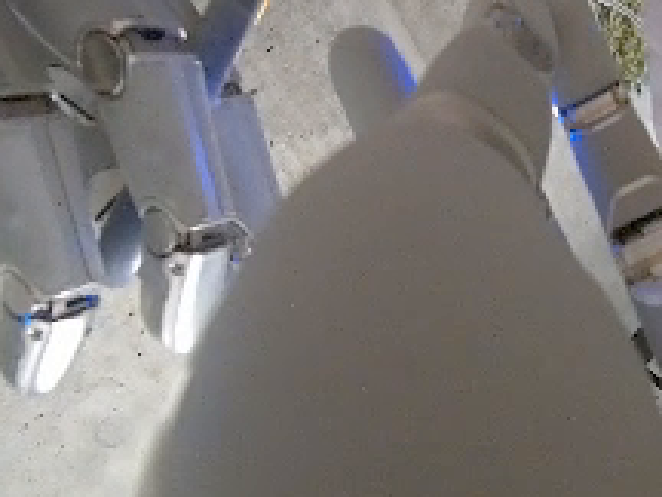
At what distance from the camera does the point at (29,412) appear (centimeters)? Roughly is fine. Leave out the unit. 104
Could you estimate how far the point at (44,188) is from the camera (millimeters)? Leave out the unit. 167
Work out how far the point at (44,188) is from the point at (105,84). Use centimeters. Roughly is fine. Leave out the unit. 2
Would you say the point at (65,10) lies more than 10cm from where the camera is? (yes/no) yes
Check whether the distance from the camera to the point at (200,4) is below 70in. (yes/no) yes
